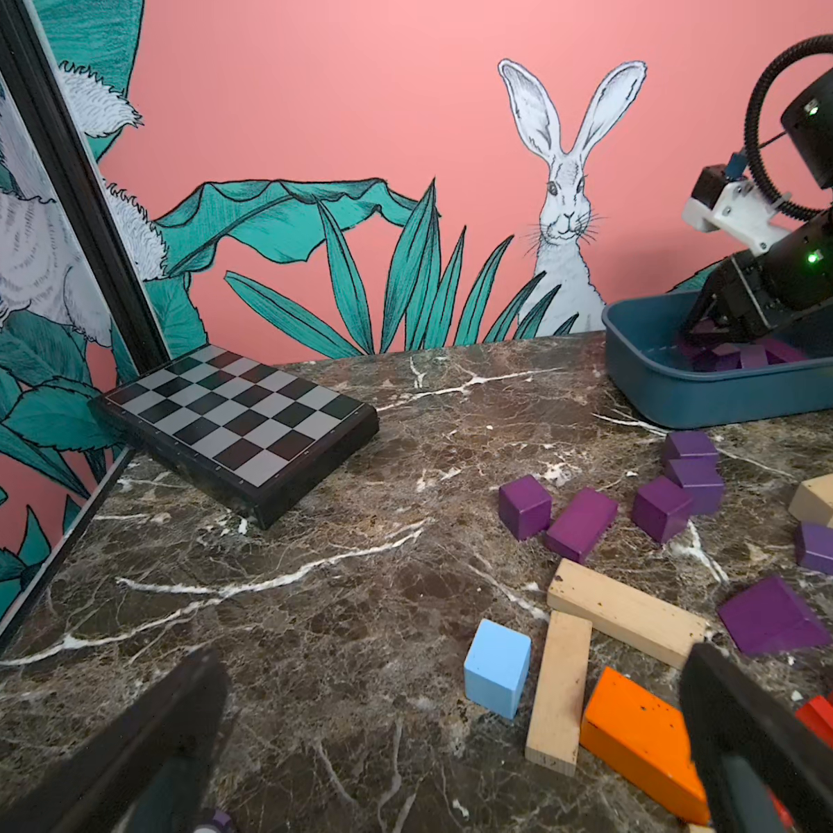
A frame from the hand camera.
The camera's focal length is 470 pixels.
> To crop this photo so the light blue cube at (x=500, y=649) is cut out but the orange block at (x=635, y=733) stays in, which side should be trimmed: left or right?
left
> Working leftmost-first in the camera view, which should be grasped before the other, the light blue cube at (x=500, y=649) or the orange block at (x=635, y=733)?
the light blue cube
